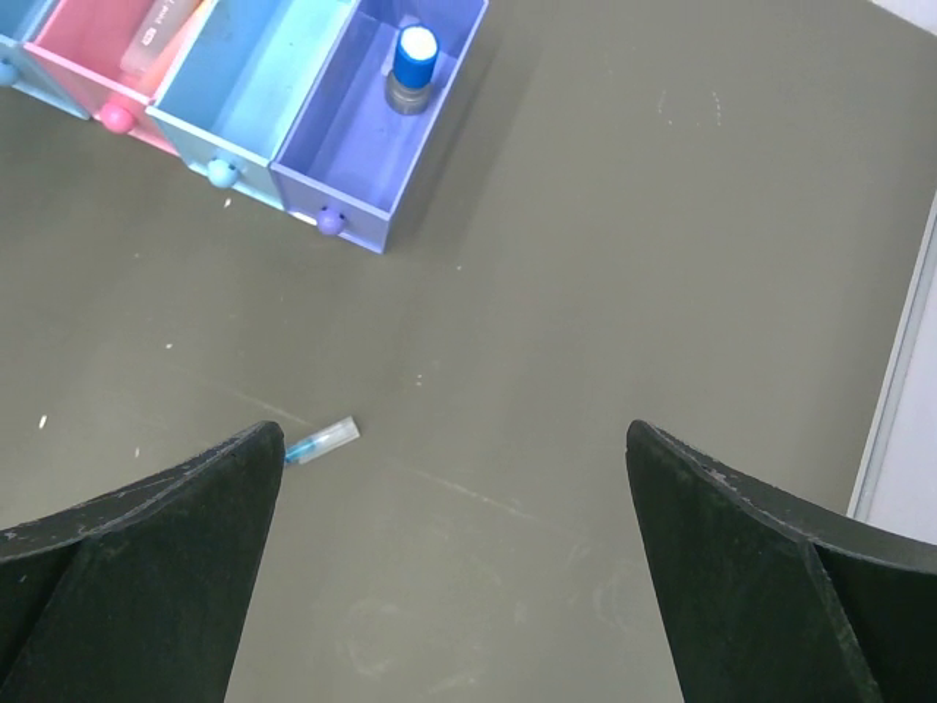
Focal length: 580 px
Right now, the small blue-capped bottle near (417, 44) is 30.6 cm from the gripper tips.
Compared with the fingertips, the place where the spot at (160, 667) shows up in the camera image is lower.
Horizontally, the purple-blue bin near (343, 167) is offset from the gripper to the left.
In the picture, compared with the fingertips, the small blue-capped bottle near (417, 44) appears higher.
